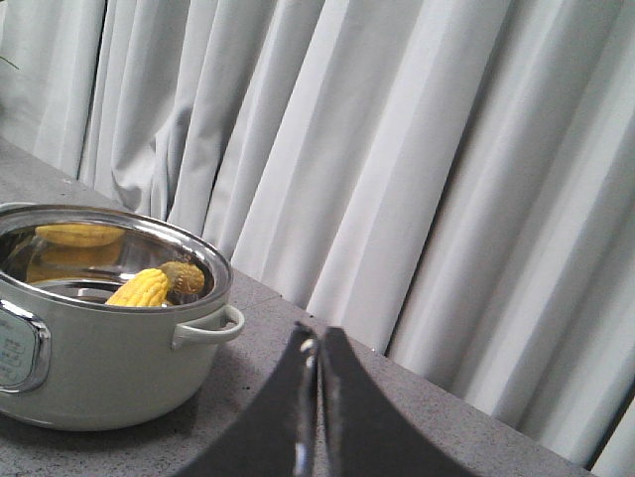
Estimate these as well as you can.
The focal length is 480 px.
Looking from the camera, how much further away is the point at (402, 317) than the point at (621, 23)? 16.0 cm
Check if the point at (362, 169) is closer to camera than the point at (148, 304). Nope
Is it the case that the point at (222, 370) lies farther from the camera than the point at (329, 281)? Nope
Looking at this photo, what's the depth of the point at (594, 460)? 66.3 cm
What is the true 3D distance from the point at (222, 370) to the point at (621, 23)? 64.8 cm
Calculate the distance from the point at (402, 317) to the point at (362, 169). 24.3 cm
